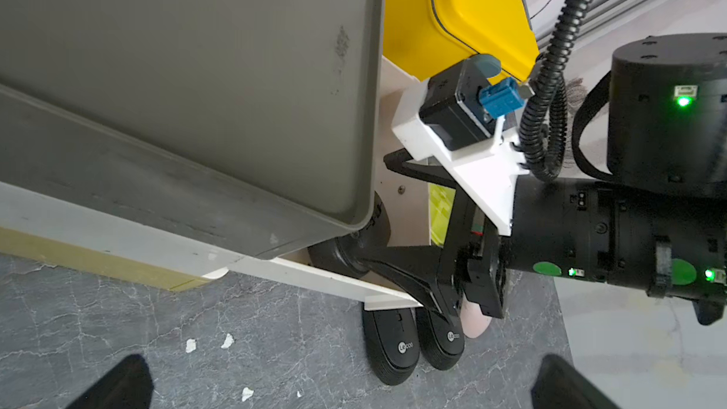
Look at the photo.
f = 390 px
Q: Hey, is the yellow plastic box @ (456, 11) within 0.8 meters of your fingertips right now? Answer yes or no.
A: Yes.
